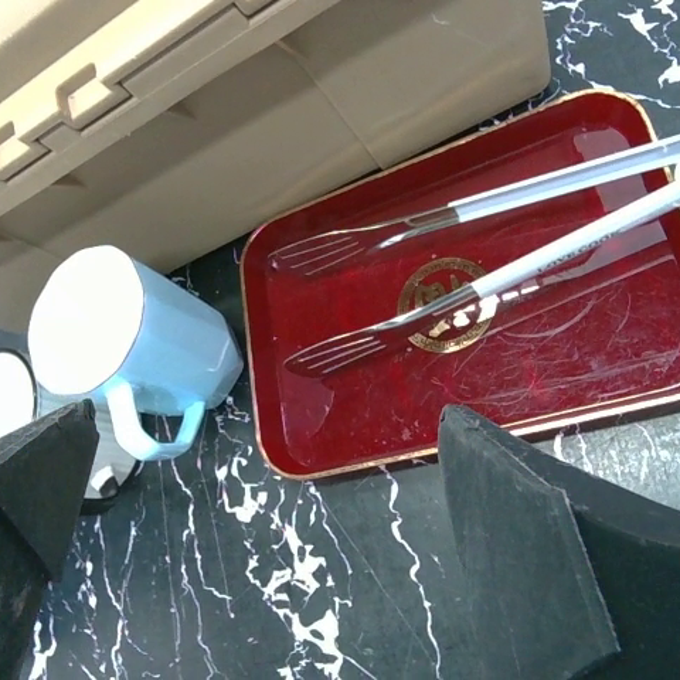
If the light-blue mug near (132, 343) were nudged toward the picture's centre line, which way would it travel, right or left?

Right

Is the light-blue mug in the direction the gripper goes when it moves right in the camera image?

No

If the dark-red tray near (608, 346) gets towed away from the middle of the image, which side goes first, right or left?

Right

